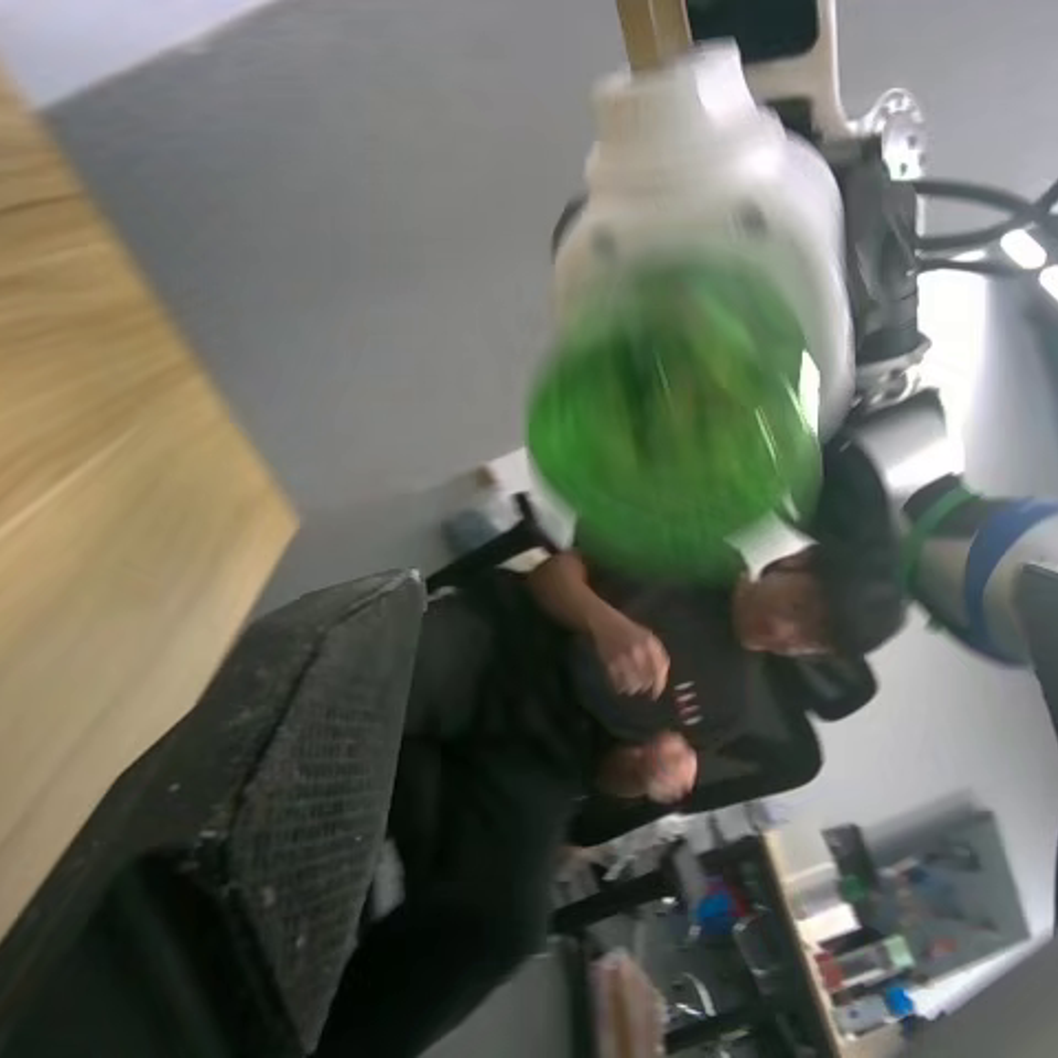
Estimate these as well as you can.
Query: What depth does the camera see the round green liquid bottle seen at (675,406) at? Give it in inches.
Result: That's 5.3 inches.
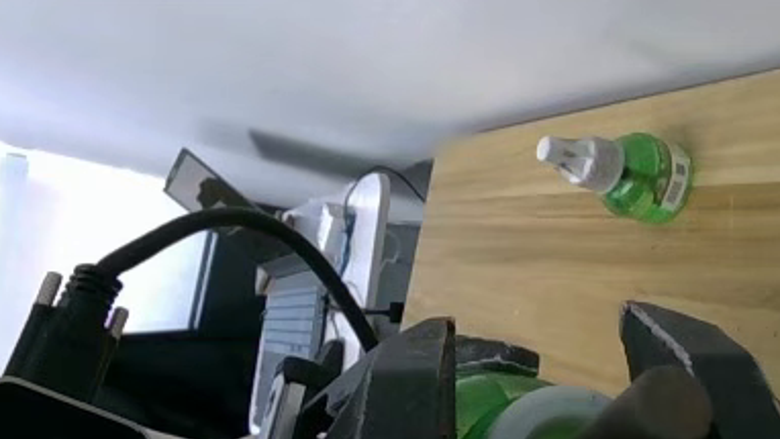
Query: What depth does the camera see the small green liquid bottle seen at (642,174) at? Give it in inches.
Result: That's 15.8 inches.
